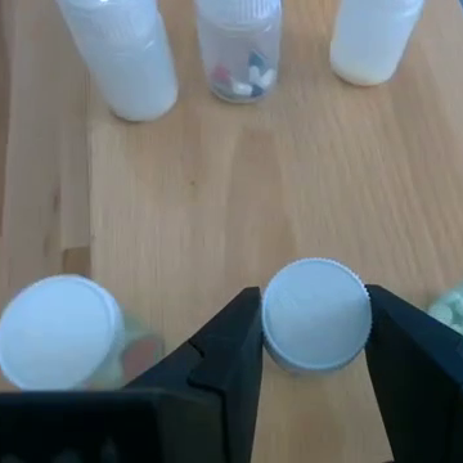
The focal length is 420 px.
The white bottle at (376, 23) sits 0.119 m from the gripper's fingertips.
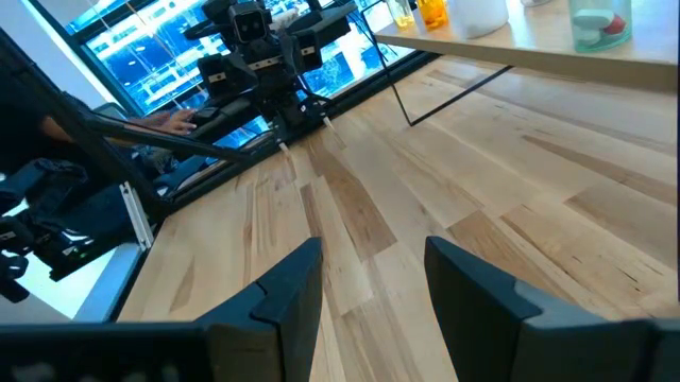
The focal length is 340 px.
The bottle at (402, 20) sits 0.368 m from the gripper's fingertips.
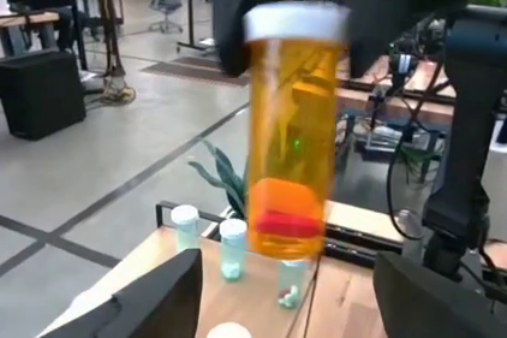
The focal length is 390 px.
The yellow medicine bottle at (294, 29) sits 0.064 m from the gripper's fingertips.
